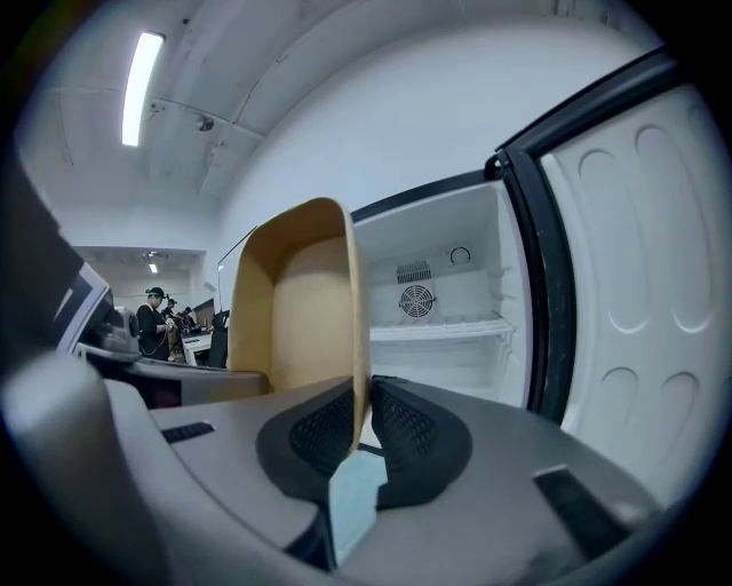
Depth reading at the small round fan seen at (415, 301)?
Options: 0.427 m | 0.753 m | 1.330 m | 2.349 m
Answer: 0.427 m
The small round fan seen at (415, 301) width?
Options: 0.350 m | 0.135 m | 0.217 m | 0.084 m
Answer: 0.084 m
